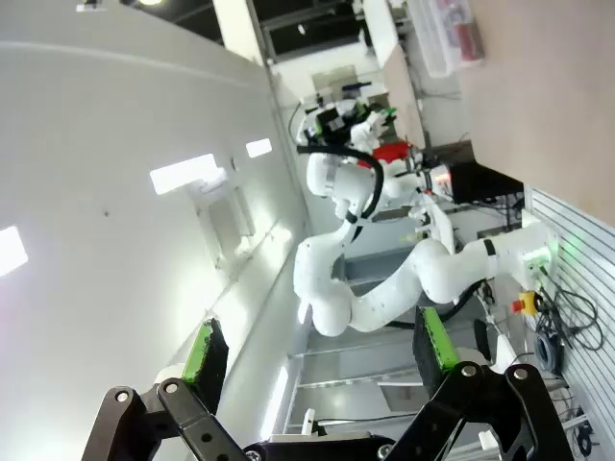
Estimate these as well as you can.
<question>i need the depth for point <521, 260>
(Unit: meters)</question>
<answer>0.844 m</answer>
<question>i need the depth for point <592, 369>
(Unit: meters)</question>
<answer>0.600 m</answer>
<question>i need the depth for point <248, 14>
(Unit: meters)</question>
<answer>5.435 m</answer>
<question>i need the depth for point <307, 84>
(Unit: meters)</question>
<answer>6.405 m</answer>
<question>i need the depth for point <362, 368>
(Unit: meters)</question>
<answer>4.064 m</answer>
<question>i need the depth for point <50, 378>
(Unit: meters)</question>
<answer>1.411 m</answer>
